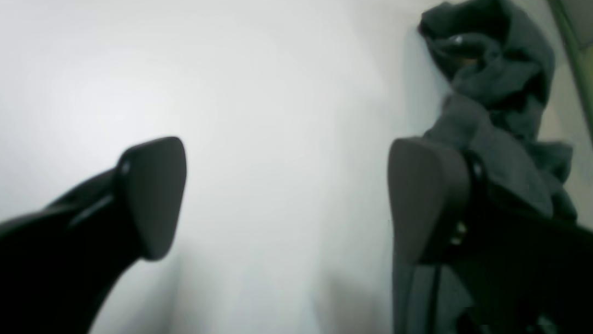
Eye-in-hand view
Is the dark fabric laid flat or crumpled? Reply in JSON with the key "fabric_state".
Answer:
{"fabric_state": "crumpled"}
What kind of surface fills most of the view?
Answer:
It is a plain, smooth white surface.
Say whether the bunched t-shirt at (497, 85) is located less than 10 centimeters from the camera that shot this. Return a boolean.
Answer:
false
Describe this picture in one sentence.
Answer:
Two black gripper fingers are held apart over a white surface, with a bunched-up piece of dark grey cloth on the right.
